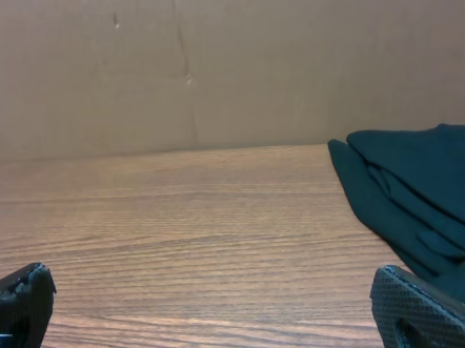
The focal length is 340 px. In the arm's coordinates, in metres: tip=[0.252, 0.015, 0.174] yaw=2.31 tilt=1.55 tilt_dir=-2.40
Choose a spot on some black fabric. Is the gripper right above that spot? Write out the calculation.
Black fabric: pixel (447, 185)
Where the gripper would land: below the picture
Gap right in the picture ~ 0.270 m
Gap up in the picture ~ 0.289 m
Picture right, in the arm's axes = (cos(yaw), sin(yaw)) = (cos(2.31), sin(2.31)) = (-0.674, 0.739)
Picture up, in the arm's axes = (-sin(yaw), cos(yaw)) = (-0.739, -0.674)
Move = gap right * picture right + gap up * picture up = 0.270 * (-0.674, 0.739) + 0.289 * (-0.739, -0.674) = (-0.396, 0.005) m
New position = tip + move = (0.252, 0.015) + (-0.396, 0.005) = (-0.144, 0.020) m
Length of the move = sqrt((-0.396)**2 + 0.005**2) = 0.396 m
Lined up (within 0.02 m)? 0.396 >= 0.02, so no
